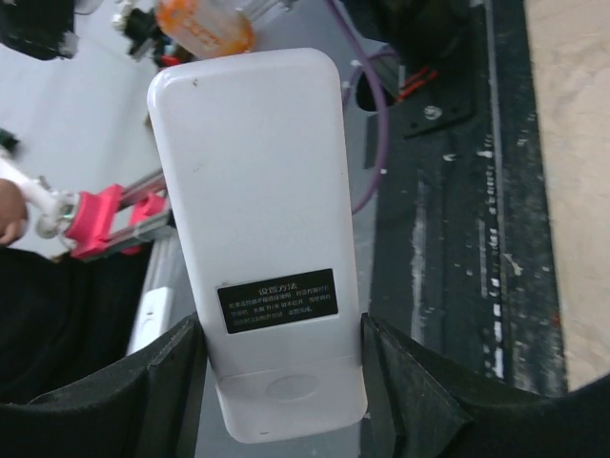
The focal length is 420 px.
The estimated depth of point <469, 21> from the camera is 40.7 cm.
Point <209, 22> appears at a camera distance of 68.6 cm.
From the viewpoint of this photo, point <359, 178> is 43.4 cm away.
